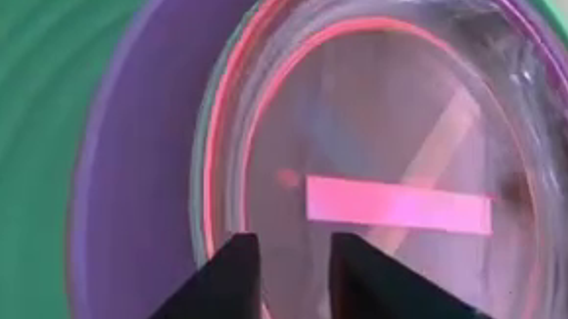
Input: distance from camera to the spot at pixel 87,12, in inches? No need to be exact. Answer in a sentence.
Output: Relative to the camera, the spot at pixel 87,12 sits at a depth of 7 inches.
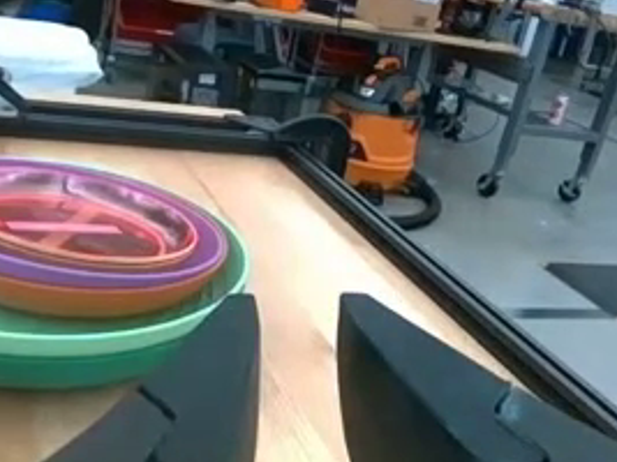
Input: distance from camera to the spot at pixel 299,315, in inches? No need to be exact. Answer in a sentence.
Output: Relative to the camera, the spot at pixel 299,315 sits at a depth of 20 inches.
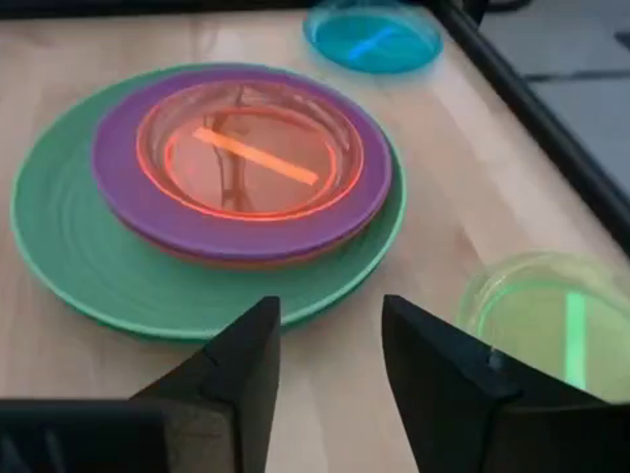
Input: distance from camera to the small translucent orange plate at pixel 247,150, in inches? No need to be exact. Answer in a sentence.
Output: Relative to the camera, the small translucent orange plate at pixel 247,150 sits at a depth of 12 inches.
